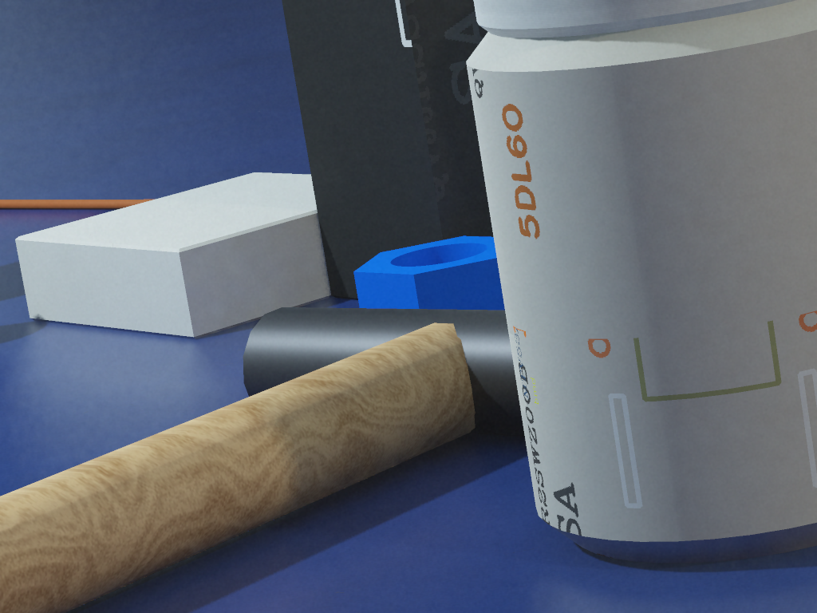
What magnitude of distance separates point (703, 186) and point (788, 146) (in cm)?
1.6

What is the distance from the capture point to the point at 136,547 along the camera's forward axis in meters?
0.586

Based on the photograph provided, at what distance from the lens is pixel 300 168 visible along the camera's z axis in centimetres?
110.3

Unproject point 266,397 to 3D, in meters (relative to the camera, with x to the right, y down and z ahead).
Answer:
(-0.029, 0.018, 0.626)

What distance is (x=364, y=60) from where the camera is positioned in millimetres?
814

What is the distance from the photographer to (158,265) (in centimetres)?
83.3

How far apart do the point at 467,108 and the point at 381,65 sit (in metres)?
0.025

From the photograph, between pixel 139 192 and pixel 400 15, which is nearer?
pixel 400 15

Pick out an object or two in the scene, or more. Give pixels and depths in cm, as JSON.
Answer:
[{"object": "box", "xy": [182, 259], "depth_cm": 82.4}]

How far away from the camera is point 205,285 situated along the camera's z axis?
2.720 feet

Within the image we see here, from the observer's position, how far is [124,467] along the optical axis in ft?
1.944

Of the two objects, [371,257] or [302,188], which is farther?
[302,188]

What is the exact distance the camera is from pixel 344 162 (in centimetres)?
83.3

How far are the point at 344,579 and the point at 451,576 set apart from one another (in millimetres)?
22

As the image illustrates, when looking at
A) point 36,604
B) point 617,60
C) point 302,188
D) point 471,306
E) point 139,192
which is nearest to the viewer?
point 617,60

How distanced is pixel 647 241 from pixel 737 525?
5.3cm

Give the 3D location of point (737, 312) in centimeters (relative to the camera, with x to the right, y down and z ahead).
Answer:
(5.7, 0.1, 53.8)

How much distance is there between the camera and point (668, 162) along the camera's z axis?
53.3 cm
